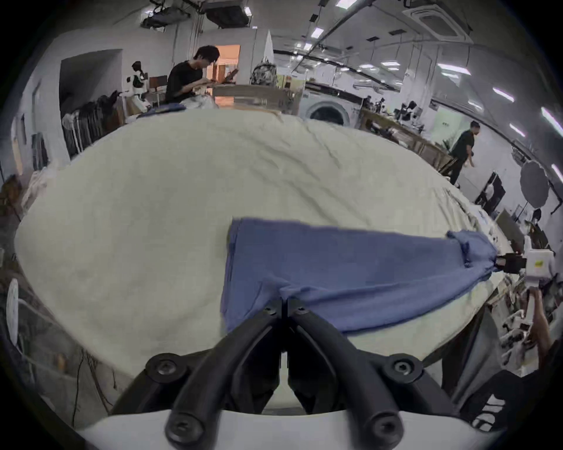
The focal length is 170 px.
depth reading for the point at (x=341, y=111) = 129.3 centimeters
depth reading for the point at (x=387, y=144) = 83.7 centimeters
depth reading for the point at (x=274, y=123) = 60.2 centimeters
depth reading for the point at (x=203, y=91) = 112.7 centimeters
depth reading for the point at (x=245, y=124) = 52.5 centimeters
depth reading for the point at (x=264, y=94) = 125.6 centimeters
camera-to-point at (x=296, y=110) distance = 133.0 centimeters
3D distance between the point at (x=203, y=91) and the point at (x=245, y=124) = 124.8 centimeters
